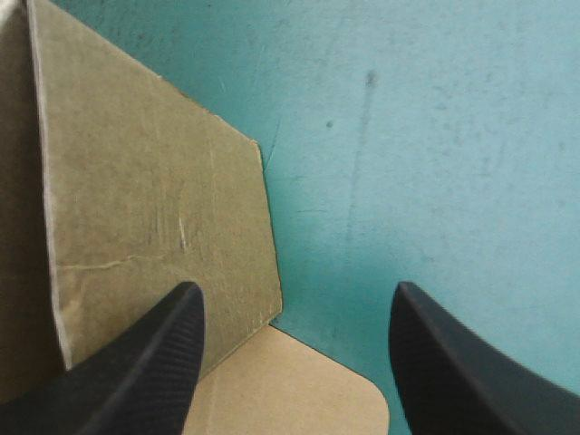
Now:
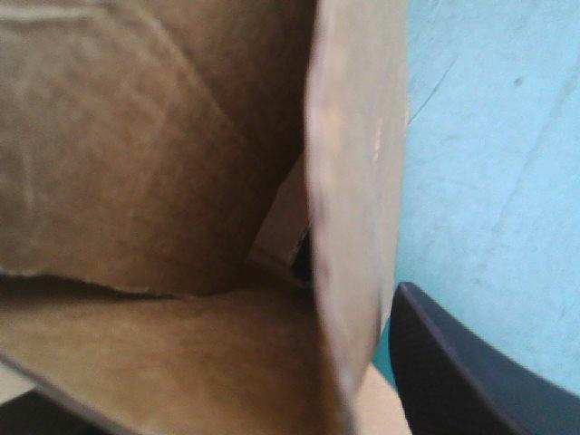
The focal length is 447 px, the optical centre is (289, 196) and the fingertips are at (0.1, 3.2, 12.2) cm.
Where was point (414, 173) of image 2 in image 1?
[277, 212]
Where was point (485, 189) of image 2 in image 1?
[331, 210]
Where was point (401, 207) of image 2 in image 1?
[275, 243]
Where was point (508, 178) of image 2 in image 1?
[345, 196]
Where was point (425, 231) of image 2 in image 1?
[298, 254]
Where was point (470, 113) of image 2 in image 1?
[304, 157]
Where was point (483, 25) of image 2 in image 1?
[292, 88]
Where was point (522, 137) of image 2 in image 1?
[345, 164]
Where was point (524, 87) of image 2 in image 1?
[334, 127]
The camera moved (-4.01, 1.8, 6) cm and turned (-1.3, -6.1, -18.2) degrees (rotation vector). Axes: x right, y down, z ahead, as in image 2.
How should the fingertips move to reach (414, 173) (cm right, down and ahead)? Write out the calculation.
Match in image 1: (277, 212)
Lens distortion: small
Without the rotation = (277, 212) rotated by (1.3, 6.1, 18.2) degrees = (321, 205)
Disparity in x = 321 - 414 = -93 px
Pixels from centre = 321 - 289 = 32 px
Depth = (focal length × move right - pixels from centre × move ahead) / disparity = (447 × (-4.01) - 32 × 6) / (-93) = (-1792.47 - 192) / (-93) = -1984.47 / (-93) = 21.3 cm
Right of the camera = (x - centre x) × depth / focal length = (414 - 289) × 21.3 / 447 = 6.0 cm
Down from the camera = (y - centre y) × depth / focal length = (173 - 196) × 21.3 / 447 = -1.1 cm
From the fingertips = (right, down, depth) - fingertips = (6.0, -1.1, 21.3) - (0.1, 3.2, 12.2) = (5.9, -4.3, 9.1) cm
If I closed now, would that point be between the fingertips? no
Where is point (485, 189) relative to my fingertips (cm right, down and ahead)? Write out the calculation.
Match in image 1: (331, 210)
Lens distortion: small
Without the rotation = (331, 210) rotated by (1.3, 6.1, 18.2) degrees = (374, 220)
Disparity in x = 374 - 485 = -111 px
Pixels from centre = 374 - 289 = 85 px
Depth = (focal length × move right - pixels from centre × move ahead) / disparity = (447 × (-4.01) - 85 × 6) / (-111) = (-1792.47 - 510) / (-111) = -2302.47 / (-111) = 20.7 cm
Right of the camera = (x - centre x) × depth / focal length = (485 - 289) × 20.7 / 447 = 9.1 cm
Down from the camera = (y - centre y) × depth / focal length = (189 - 196) × 20.7 / 447 = -0.3 cm
From the fingertips = (right, down, depth) - fingertips = (9.1, -0.3, 20.7) - (0.1, 3.2, 12.2) = (9.0, -3.5, 8.5) cm
If I closed now, would that point be between the fingertips? no
